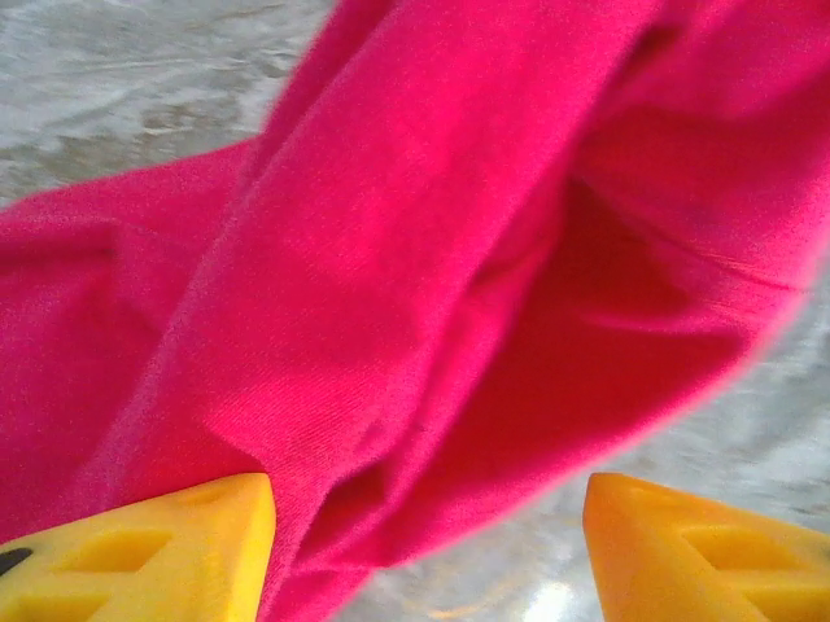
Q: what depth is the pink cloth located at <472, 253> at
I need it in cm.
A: 8.5 centimeters
